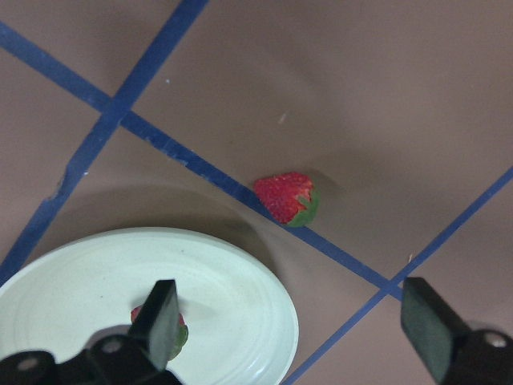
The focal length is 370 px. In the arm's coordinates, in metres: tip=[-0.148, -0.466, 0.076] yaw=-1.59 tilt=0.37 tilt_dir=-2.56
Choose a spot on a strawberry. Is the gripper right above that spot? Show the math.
Strawberry: at (287, 194)
Where the gripper would land: (259, 202)
Offset right in the picture ≈ 0.014 m
Offset up in the picture ≈ 0.010 m
Picture right, in the arm's axes = (cos(yaw), sin(yaw)) = (cos(-1.59), sin(-1.59)) = (-0.019, -1.000)
Picture up, in the arm's axes = (-sin(yaw), cos(yaw)) = (1.000, -0.019)
Move = offset right · picture right + offset up · picture up = 0.014 · (-0.019, -1.000) + 0.010 · (1.000, -0.019) = (0.010, -0.014) m
Goal = tip + move = (-0.148, -0.466) + (0.010, -0.014) = (-0.138, -0.480) m
Length of the move = √(0.010² + (-0.014)²) = 0.017 m
Lined up (within 0.02 m)? 0.017 < 0.02, so yes
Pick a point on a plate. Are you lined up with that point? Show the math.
Plate: at (81, 290)
Where the gripper would land: (259, 202)
Offset right in the picture ≈ -0.111 m
Offset up in the picture ≈ -0.049 m
Picture right, in the arm's axes = (cos(yaw), sin(yaw)) = (cos(-1.59), sin(-1.59)) = (-0.019, -1.000)
Picture up, in the arm's axes = (-sin(yaw), cos(yaw)) = (1.000, -0.019)
Move = offset right · picture right + offset up · picture up = -0.111 · (-0.019, -1.000) + (-0.049) · (1.000, -0.019) = (-0.047, 0.112) m
Goal = tip + move = (-0.148, -0.466) + (-0.047, 0.112) = (-0.195, -0.354) m
Length of the move = √((-0.047)² + 0.112²) = 0.121 m
Lined up (within 0.02 m)? 0.121 ≥ 0.02, so no
